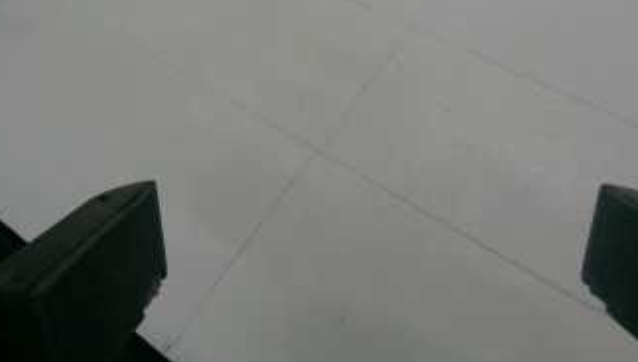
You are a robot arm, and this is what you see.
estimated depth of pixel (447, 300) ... 0.174 m
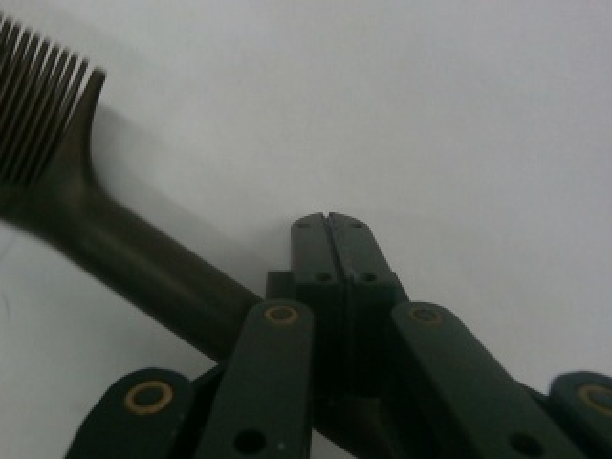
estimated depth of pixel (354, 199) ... 0.113 m
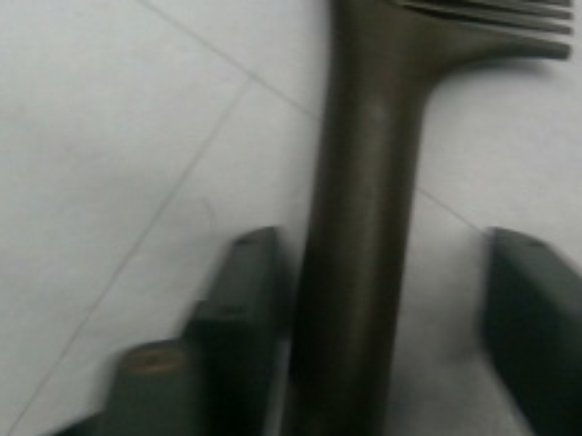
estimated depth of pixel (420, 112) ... 0.087 m
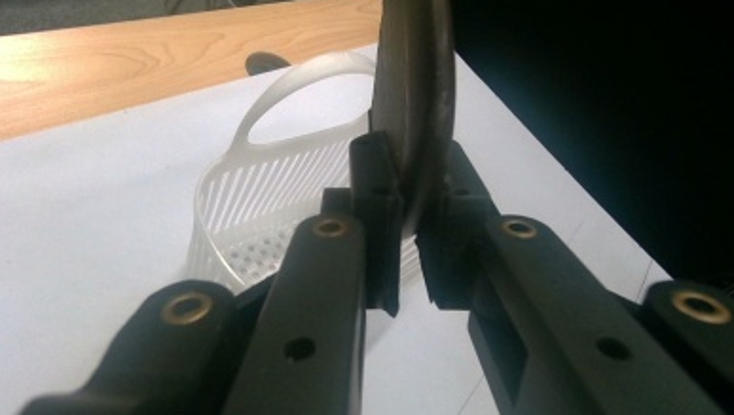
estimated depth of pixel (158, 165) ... 0.269 m
